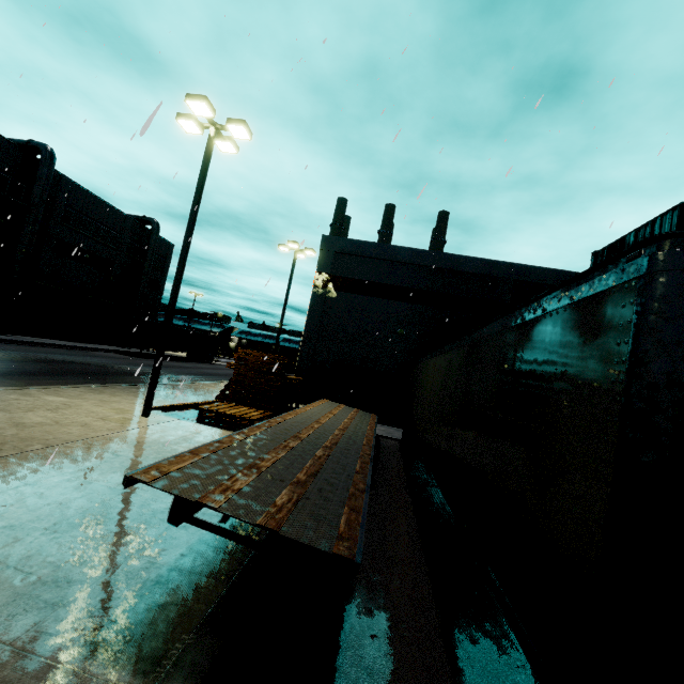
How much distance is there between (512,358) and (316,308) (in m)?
18.4

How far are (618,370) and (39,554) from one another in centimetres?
584

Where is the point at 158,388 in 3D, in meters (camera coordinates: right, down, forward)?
(-8.91, 2.26, 16.62)

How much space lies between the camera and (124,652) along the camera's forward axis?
9.53ft

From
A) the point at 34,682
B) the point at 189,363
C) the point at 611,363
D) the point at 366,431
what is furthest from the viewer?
the point at 189,363

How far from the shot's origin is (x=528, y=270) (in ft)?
66.9

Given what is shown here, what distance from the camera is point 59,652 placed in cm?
279

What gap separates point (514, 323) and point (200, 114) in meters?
11.8

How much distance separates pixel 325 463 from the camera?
197 inches

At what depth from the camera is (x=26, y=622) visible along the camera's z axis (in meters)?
3.00

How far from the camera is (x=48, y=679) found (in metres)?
2.58

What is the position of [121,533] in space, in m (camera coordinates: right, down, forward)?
(-2.93, 2.55, 4.54)

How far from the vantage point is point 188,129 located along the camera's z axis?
11.8 m

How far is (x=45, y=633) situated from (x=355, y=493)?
3028mm

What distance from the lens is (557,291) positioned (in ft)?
10.3

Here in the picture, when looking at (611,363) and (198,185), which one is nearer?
(611,363)

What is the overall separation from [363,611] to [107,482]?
471 cm

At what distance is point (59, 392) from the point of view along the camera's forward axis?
11688 mm

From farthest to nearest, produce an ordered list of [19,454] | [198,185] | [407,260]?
[407,260]
[198,185]
[19,454]

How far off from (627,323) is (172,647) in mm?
4405

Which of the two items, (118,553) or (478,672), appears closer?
(478,672)

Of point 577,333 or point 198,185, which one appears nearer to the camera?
point 577,333

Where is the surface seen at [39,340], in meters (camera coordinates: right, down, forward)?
(-25.68, -0.14, 28.98)
